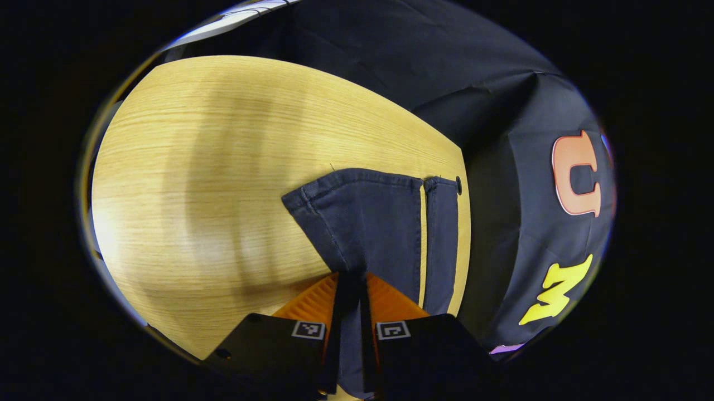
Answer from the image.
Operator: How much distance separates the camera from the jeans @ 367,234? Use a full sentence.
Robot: The camera depth at the jeans @ 367,234 is 15.7 cm.
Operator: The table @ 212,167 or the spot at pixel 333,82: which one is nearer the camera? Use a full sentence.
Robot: From the camera's viewpoint, the closer of the table @ 212,167 and the spot at pixel 333,82 is the table @ 212,167.
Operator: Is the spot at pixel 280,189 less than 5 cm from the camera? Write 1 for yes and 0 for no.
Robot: 0
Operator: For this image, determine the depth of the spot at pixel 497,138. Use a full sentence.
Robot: Seen from the camera, the spot at pixel 497,138 lies at a depth of 39.6 cm.
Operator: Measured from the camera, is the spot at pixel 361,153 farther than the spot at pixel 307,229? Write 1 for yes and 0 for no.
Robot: 1
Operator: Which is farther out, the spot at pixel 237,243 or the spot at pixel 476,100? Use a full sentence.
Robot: For the spot at pixel 237,243 versus the spot at pixel 476,100, the deeper object is the spot at pixel 476,100.
